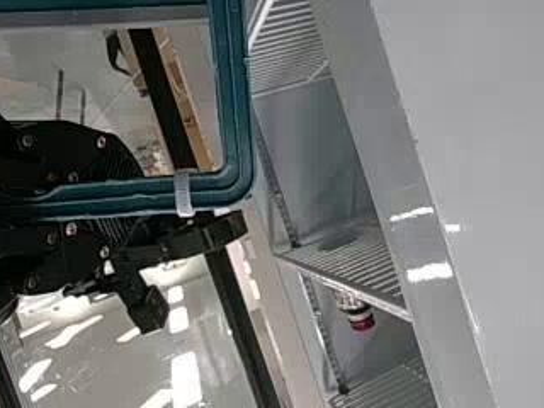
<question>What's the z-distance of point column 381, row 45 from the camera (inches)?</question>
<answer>6.3 inches</answer>
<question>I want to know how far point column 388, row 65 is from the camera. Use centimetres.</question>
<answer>15.9 centimetres</answer>
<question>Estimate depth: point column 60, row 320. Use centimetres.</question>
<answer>72.7 centimetres</answer>
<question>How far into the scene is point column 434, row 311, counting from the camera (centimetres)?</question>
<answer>18.5 centimetres</answer>
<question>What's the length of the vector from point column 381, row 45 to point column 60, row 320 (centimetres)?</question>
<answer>80.0 centimetres</answer>
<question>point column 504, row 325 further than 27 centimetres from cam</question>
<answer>No</answer>
